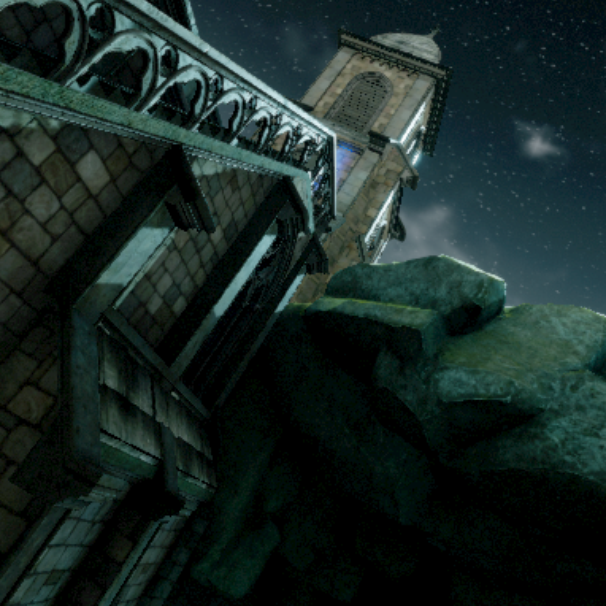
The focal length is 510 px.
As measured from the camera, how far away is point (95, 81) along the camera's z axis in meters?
5.50

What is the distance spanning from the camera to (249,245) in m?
9.96

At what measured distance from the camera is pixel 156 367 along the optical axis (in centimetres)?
850

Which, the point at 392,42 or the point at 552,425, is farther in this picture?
the point at 392,42

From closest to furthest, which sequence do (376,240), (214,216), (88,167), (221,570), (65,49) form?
(65,49)
(88,167)
(214,216)
(221,570)
(376,240)

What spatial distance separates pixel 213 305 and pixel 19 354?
3833 millimetres

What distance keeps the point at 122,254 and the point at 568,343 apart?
25.8 feet

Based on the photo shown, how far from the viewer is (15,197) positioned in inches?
208

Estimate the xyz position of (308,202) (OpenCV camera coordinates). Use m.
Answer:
(0.20, -2.47, 12.22)

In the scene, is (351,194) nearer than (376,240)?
Yes

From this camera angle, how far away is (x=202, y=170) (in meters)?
7.92

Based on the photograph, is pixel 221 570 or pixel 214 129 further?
pixel 221 570

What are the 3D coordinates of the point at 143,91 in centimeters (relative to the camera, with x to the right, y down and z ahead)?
(-180, -246, 598)

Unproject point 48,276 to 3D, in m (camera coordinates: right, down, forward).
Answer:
(-2.84, -0.33, 6.17)

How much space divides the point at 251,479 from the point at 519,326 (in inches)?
273

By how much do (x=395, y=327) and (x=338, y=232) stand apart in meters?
9.39

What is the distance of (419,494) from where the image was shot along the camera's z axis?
9.98m

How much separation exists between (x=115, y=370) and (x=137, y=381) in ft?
2.79

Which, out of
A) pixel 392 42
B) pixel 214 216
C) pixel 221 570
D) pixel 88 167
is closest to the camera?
pixel 88 167

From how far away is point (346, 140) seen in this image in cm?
1999

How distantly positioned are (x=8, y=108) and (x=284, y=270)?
28.0 feet

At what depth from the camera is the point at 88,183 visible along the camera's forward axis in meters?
6.01

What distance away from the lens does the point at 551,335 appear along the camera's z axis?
9.46 m
